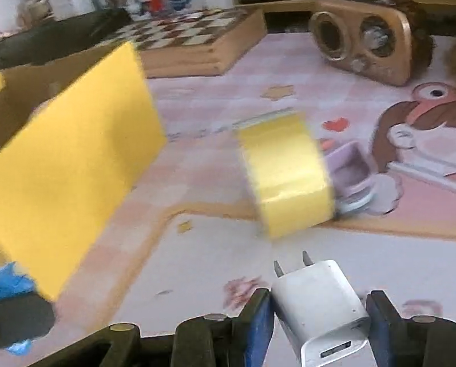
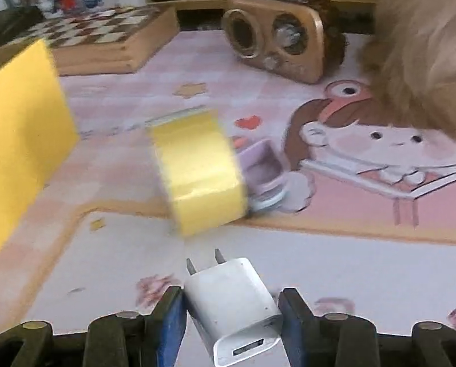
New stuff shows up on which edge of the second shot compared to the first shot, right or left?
right

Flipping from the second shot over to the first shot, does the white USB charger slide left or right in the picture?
right

